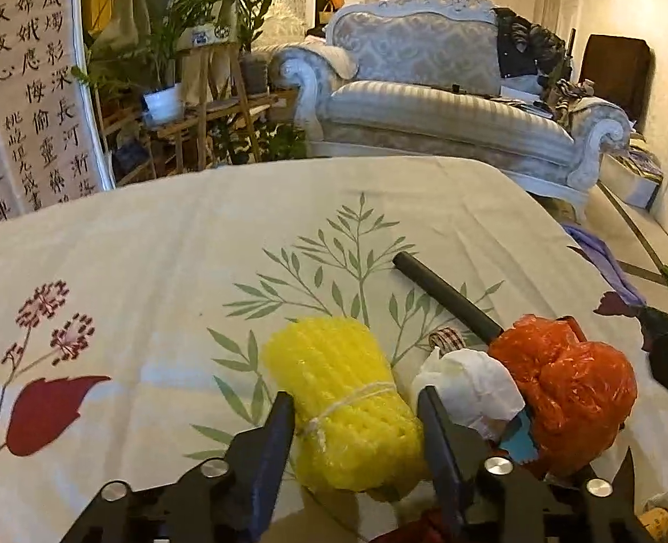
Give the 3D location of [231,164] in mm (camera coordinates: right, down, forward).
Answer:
(-475, -505, 1536)

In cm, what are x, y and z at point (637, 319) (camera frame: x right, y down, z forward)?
(22.5, 2.8, 18.7)

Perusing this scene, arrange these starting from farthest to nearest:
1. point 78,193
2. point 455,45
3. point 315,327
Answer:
point 455,45 > point 78,193 > point 315,327

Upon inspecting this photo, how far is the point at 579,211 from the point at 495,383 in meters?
1.964

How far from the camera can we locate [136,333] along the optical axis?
0.604 ft

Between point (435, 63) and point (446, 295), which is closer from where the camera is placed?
point (446, 295)

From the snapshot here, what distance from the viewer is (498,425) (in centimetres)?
10.8

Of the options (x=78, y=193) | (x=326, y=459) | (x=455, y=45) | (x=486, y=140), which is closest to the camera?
(x=326, y=459)

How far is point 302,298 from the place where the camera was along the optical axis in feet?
0.679

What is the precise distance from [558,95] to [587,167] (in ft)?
1.599

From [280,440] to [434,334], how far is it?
0.116 m

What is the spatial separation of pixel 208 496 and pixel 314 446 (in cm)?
4.2

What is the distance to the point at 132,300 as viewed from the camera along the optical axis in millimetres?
206

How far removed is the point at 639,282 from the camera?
1.220 metres

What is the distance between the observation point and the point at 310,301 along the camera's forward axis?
0.672 feet

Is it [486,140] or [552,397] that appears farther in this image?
[486,140]

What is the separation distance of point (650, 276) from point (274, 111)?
2.834 meters

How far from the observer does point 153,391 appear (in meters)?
0.154

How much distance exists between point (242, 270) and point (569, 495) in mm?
214

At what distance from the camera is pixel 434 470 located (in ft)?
0.261

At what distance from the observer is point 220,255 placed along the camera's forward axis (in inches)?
9.49

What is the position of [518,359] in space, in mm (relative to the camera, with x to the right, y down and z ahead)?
(79, 36, 133)
